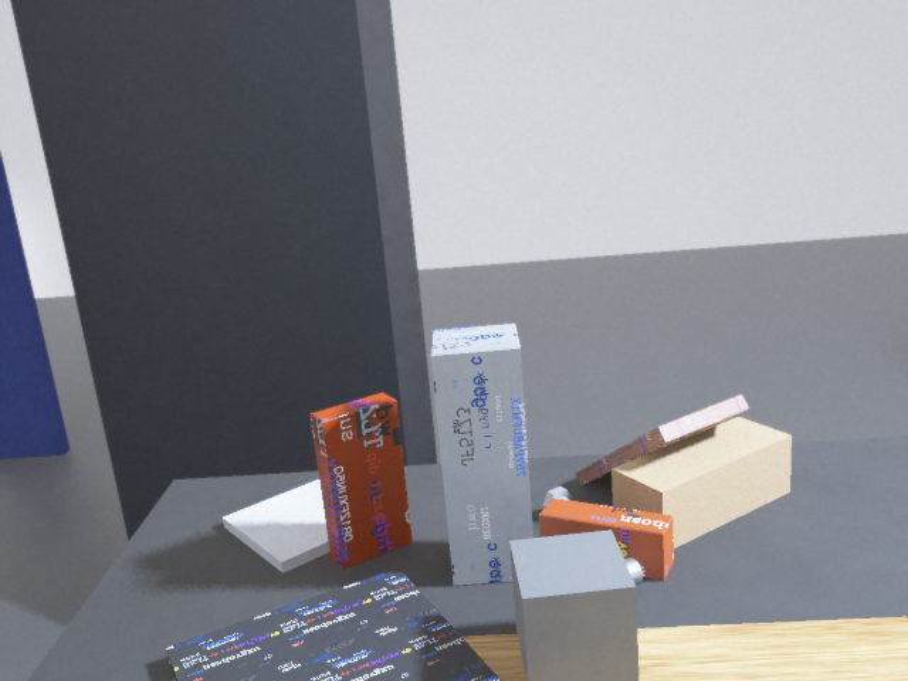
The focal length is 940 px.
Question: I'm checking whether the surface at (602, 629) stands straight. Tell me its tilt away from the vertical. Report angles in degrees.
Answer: approximately 0 deg

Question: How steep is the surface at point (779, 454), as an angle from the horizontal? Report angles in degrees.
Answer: approximately 90 deg

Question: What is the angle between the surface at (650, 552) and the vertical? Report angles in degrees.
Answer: approximately 0 deg

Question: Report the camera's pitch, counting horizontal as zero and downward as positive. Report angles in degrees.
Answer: approximately 18 deg

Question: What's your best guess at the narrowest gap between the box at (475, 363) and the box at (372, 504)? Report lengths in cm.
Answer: approximately 2.9 cm

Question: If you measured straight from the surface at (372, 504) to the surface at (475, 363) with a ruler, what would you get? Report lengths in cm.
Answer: approximately 13.4 cm

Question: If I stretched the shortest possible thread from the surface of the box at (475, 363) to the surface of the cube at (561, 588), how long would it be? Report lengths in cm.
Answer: approximately 4.7 cm

